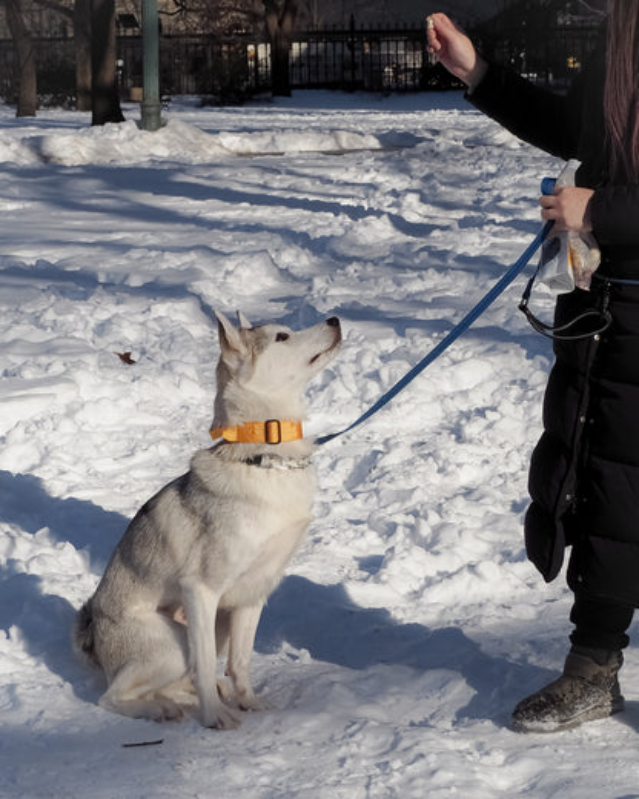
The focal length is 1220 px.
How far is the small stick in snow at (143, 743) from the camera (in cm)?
370.6
